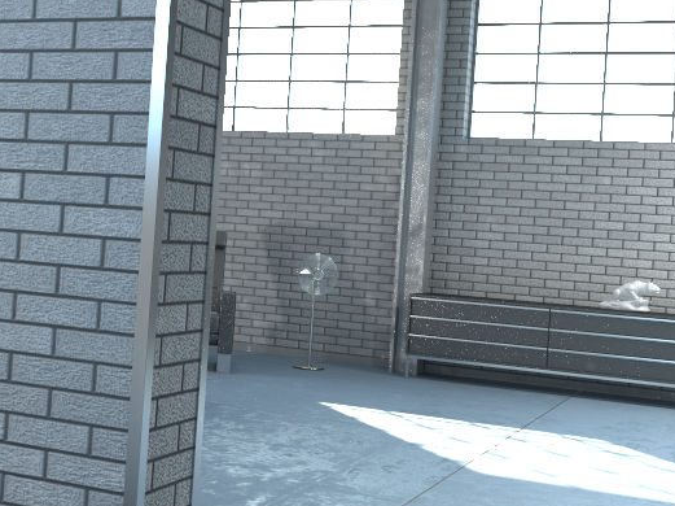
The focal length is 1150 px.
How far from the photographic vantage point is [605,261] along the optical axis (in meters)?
9.40

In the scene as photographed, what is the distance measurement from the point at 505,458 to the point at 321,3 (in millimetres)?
5529

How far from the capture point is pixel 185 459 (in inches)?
110

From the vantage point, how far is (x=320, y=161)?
33.6 ft

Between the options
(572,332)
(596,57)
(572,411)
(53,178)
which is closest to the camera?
(53,178)

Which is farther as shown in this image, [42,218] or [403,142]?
[403,142]

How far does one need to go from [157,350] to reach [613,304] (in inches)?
273

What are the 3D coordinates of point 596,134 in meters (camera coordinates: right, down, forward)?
(2.12, -0.98, 9.63)

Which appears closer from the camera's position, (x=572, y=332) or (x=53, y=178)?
(x=53, y=178)

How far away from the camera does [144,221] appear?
8.41ft

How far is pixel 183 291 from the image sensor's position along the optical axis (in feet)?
8.90

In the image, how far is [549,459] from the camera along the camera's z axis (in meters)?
6.28

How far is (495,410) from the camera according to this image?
796cm

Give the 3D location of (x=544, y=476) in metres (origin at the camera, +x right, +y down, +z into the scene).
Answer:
(1.02, 1.10, 5.81)

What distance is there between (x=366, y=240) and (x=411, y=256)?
1.77 ft

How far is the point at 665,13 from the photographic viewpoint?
31.0 feet

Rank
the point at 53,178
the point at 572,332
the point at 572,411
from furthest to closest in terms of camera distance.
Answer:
the point at 572,332 → the point at 572,411 → the point at 53,178

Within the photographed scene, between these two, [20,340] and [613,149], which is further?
[613,149]

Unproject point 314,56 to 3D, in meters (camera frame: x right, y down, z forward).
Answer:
(-0.22, -1.80, 10.49)

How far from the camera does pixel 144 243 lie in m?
2.56

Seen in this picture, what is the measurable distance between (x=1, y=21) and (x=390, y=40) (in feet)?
25.4

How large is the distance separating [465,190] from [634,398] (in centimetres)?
215

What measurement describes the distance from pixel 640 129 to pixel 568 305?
1.57m
